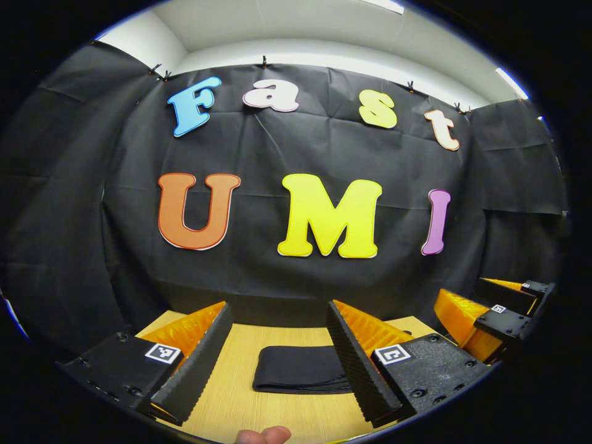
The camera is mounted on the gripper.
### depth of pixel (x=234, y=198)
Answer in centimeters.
64.3

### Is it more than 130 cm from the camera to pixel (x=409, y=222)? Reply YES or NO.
NO

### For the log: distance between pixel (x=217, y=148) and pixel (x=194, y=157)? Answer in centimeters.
9.6

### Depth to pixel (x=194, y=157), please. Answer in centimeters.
63.6

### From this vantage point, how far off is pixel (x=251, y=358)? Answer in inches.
17.9

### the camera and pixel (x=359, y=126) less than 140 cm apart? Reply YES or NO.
YES

